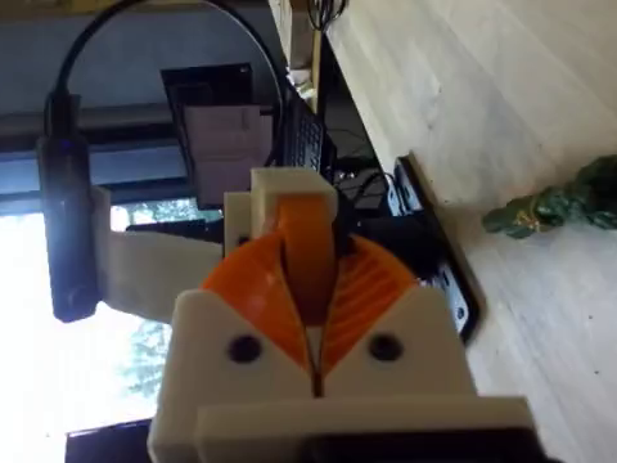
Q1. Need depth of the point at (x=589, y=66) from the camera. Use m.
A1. 0.247 m.

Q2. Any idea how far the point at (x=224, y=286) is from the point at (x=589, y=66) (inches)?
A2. 8.8 in.

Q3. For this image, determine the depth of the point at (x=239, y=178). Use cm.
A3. 134.4 cm.

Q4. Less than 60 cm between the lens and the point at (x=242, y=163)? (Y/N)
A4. N.

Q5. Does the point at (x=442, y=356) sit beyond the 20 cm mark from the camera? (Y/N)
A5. N.

